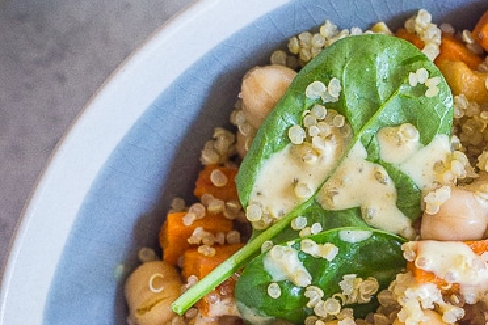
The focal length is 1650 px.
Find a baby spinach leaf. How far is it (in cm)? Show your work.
Pixel: (365, 121)
Edges: (179, 312), (423, 55)
Apparent span = √((423 - 179)² + (312 - 55)²) = 354 px
Real span ≈ 6.2 cm
Distance from the camera = focal length × real span / apparent span = 1650 × 6.2 / 354 = 28.9 cm
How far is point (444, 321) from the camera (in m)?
0.285
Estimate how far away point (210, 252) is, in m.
0.297
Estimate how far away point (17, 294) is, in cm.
28.6
